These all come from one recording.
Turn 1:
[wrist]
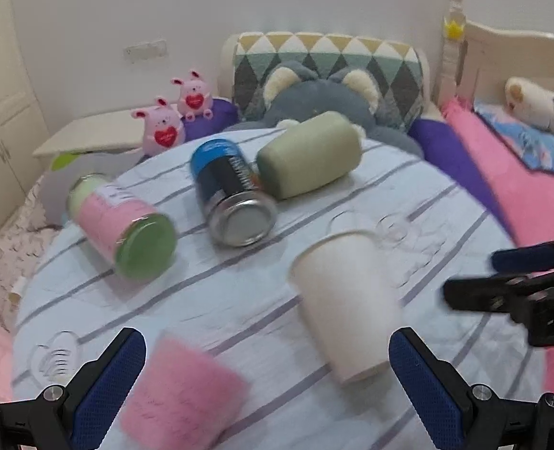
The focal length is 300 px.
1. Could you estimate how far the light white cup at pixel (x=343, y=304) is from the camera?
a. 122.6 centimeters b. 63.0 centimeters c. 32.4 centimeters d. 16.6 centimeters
d
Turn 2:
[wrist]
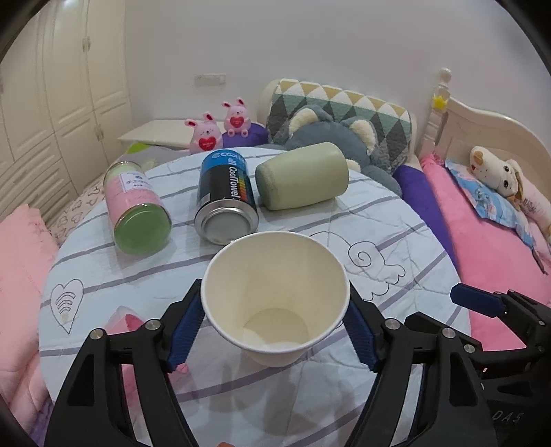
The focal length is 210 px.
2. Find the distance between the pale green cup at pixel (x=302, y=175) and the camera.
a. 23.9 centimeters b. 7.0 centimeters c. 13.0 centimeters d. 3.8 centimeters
a
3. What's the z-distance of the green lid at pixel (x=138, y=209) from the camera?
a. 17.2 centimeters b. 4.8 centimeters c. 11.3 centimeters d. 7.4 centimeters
a
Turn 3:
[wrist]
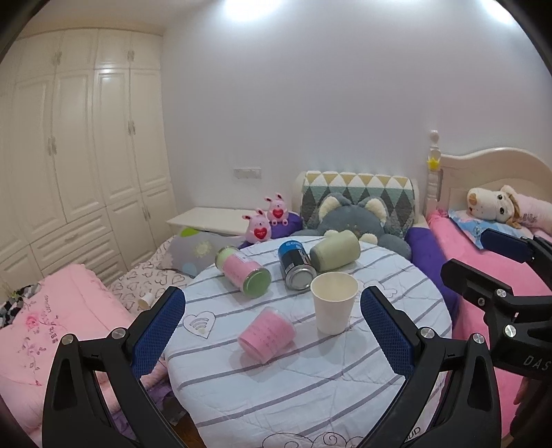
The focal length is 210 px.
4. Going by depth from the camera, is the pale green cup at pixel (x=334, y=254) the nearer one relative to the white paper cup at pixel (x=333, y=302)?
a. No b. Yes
a
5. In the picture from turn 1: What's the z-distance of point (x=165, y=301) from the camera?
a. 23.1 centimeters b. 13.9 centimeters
a
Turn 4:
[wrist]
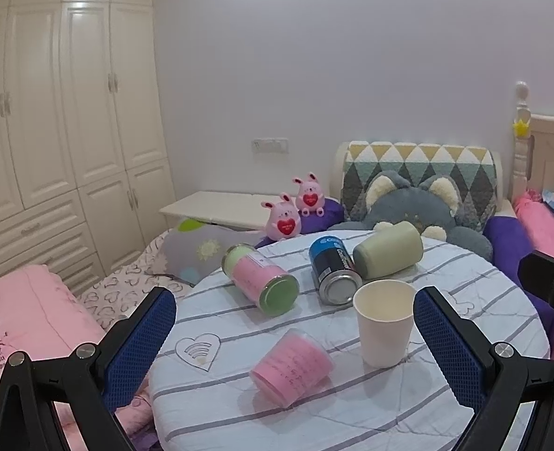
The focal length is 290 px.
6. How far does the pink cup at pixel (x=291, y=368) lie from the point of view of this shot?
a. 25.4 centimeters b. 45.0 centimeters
a
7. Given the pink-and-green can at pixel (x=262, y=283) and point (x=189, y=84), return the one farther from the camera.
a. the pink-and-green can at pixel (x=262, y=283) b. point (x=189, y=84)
b
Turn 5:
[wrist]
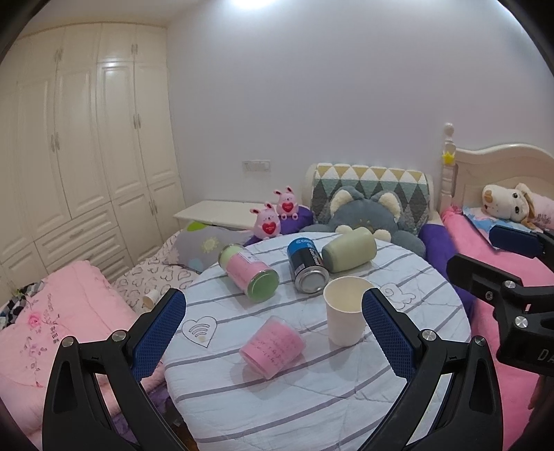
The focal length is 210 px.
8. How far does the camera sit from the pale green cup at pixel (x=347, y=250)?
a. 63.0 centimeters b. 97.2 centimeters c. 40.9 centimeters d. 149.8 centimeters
c
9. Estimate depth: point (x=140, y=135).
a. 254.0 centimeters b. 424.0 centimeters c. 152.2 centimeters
c
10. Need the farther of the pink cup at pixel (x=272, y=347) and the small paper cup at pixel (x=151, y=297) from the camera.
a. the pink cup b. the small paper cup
b
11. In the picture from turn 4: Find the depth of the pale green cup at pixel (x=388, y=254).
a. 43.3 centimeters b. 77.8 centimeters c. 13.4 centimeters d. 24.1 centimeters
a
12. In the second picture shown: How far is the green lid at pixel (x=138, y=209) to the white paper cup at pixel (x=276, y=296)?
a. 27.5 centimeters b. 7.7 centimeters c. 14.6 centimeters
c
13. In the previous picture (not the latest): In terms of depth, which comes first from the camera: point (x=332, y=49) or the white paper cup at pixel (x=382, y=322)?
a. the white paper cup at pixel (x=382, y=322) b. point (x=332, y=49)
a
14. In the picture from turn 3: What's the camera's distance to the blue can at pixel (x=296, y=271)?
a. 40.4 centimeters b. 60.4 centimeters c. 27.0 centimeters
a
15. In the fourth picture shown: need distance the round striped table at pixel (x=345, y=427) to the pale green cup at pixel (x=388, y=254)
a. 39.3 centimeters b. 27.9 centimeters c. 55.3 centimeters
b
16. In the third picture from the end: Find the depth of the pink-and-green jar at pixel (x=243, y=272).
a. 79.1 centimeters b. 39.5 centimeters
b
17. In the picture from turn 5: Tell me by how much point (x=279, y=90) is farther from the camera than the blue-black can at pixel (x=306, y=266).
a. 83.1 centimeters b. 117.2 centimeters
a
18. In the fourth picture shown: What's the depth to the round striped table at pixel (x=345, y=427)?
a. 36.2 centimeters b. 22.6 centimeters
b
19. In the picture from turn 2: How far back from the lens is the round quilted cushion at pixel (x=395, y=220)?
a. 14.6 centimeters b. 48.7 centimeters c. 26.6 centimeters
c
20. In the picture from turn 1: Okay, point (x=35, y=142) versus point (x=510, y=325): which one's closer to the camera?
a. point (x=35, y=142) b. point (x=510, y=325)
b
